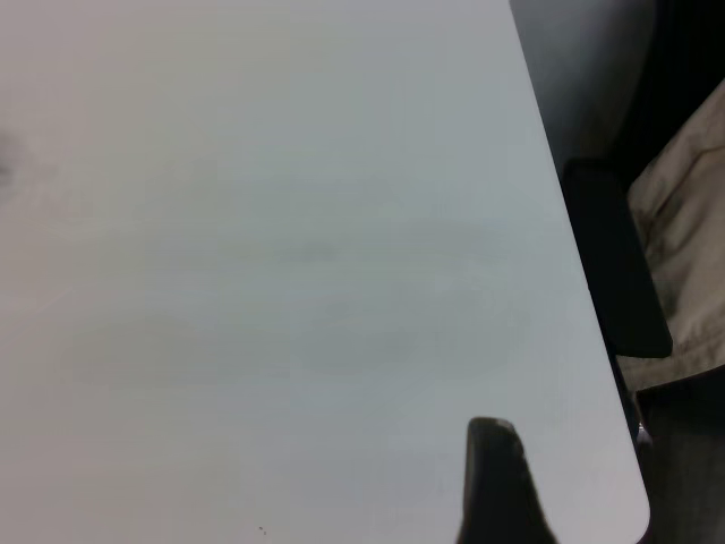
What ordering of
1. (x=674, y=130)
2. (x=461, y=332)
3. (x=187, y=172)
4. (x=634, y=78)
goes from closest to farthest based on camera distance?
(x=461, y=332) < (x=187, y=172) < (x=674, y=130) < (x=634, y=78)

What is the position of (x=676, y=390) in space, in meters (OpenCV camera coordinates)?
(0.344, 0.121, 0.747)

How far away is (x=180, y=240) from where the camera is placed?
0.535 meters

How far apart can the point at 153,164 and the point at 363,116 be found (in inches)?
7.22

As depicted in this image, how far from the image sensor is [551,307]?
52.1cm

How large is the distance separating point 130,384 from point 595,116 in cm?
81.7

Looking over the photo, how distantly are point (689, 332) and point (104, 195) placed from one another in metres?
0.572

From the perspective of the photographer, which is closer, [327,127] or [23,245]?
[23,245]

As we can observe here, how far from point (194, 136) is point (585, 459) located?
397 mm

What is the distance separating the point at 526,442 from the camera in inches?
18.47

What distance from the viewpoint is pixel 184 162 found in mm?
572

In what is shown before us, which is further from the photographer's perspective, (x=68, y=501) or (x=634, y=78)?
(x=634, y=78)

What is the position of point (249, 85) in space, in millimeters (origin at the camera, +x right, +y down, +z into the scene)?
(-95, -172, 618)

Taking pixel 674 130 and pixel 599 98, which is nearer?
pixel 674 130

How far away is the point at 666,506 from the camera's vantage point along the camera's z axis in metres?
0.744

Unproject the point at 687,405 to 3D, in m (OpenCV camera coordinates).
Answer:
(0.353, 0.136, 0.743)

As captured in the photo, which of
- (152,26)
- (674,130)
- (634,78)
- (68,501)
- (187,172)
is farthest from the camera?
(634,78)

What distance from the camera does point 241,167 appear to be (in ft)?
1.879

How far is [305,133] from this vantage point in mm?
594

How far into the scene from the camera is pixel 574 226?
2.471 ft

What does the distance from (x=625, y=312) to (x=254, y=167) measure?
397 millimetres

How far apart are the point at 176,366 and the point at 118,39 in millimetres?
334

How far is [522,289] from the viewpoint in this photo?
527 millimetres
